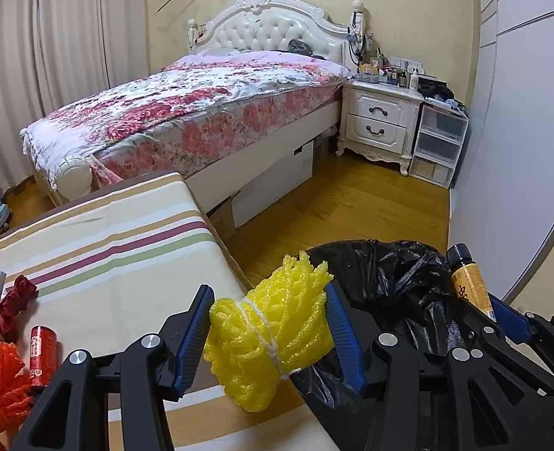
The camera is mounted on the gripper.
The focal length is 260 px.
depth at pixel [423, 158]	151.0 centimeters
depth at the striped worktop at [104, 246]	21.8 centimeters
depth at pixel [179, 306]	17.2 centimeters
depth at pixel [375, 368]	6.5 centimeters
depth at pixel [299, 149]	135.2 centimeters
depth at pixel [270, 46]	186.9 centimeters
